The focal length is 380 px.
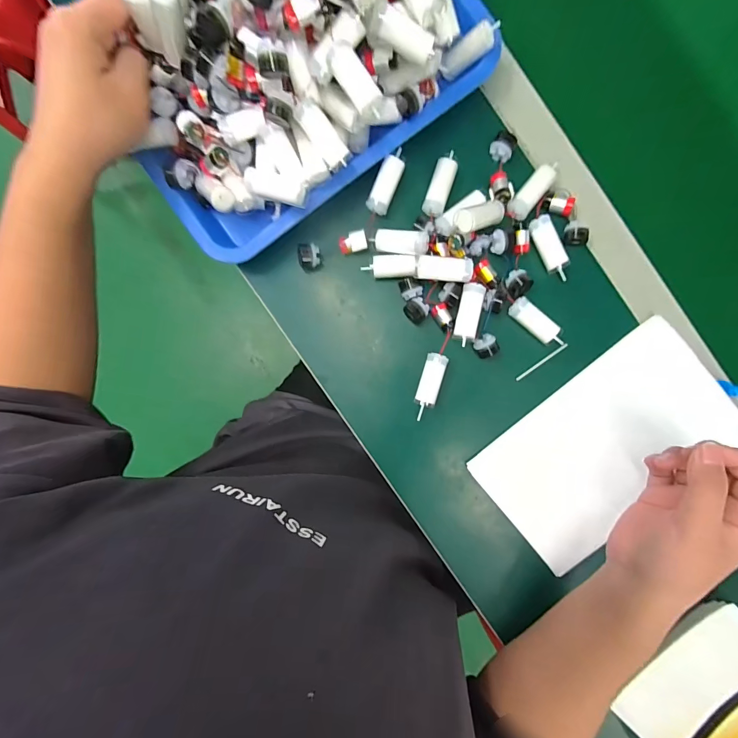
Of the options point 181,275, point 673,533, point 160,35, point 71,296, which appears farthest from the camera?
point 181,275

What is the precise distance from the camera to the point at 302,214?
36.3cm

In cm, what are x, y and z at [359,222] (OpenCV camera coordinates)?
(-0.8, -14.1, 38.2)

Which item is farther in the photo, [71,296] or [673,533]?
[71,296]

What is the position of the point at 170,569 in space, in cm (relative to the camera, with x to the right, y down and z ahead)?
(-9.6, 9.8, 17.9)

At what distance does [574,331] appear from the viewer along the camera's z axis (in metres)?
0.37

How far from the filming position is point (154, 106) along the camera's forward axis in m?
0.34

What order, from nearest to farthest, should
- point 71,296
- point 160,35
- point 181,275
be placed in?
point 160,35
point 71,296
point 181,275

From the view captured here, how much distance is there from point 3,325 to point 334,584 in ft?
1.09

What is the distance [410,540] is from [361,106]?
0.38m

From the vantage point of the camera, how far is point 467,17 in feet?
1.15

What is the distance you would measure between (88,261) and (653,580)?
0.53 metres

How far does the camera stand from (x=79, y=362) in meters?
0.36

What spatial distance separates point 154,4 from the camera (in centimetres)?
28.8

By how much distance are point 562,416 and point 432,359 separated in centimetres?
16.0

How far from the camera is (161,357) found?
3.594 ft

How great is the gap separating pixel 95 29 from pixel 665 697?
736 mm

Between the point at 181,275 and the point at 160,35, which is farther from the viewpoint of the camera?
the point at 181,275

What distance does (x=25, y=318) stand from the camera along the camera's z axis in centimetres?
32.7

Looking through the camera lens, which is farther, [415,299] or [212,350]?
[212,350]

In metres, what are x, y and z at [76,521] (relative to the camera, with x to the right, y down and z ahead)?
(-0.141, 0.074, 0.181)

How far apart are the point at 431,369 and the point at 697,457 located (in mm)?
215

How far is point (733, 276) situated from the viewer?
53.9 cm
